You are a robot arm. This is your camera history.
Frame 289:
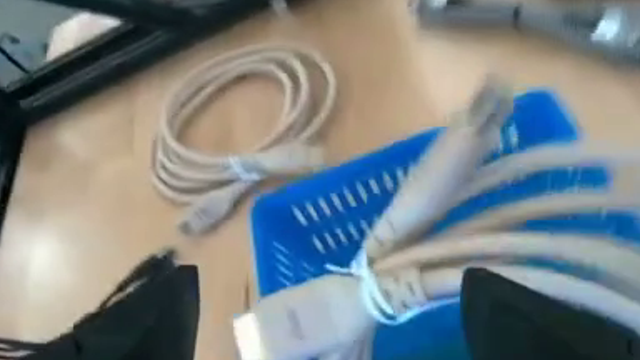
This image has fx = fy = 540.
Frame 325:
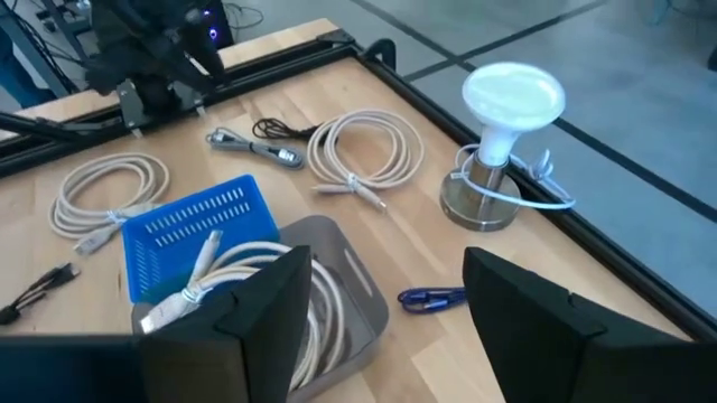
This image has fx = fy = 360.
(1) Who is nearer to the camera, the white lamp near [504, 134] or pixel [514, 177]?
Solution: The white lamp near [504, 134]
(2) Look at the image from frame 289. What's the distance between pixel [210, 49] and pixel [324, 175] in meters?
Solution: 0.276 m
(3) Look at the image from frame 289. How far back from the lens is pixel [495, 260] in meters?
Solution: 0.154 m
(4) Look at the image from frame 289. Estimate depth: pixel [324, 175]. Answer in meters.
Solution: 0.269 m
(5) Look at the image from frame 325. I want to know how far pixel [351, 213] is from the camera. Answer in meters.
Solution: 0.473 m
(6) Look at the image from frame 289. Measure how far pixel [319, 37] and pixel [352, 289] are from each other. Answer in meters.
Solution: 0.329 m
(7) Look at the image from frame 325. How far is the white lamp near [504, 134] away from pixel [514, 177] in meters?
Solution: 0.136 m
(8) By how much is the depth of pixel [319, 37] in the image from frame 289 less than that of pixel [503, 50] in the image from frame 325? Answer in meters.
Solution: 1.913 m
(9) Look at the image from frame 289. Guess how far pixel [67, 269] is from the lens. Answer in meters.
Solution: 0.395 m
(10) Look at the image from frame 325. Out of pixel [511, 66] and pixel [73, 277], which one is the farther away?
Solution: Pixel [73, 277]
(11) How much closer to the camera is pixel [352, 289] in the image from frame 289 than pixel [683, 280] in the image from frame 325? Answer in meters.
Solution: 1.129 m
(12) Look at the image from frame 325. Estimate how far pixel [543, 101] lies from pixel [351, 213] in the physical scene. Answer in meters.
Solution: 0.252 m
